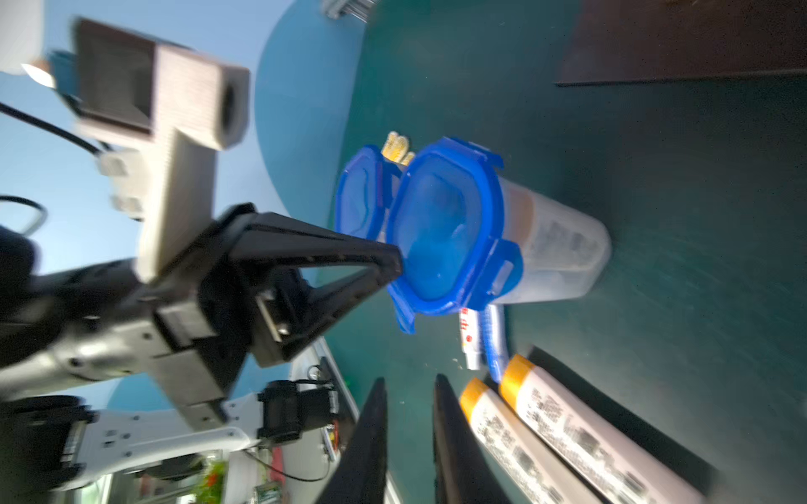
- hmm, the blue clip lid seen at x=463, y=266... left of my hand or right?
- right
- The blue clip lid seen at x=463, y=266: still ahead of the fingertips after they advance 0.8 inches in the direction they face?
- yes
